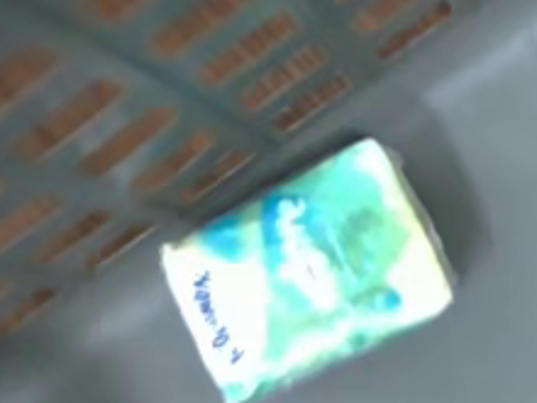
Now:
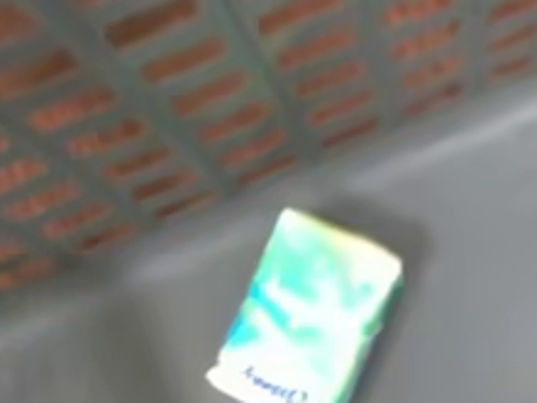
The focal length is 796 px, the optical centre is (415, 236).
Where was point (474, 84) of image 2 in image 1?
out of view
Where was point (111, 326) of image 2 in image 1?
out of view
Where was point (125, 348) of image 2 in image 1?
out of view
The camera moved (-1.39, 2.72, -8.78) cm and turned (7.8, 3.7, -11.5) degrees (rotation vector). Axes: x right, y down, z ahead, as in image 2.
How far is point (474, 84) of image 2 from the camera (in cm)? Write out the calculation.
Match in image 1: out of view, so can't triangulate
Estimated depth ~ 31.8 cm
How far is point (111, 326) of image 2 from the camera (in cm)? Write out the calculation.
Match in image 1: out of view, so can't triangulate
Estimated depth ~ 33.5 cm
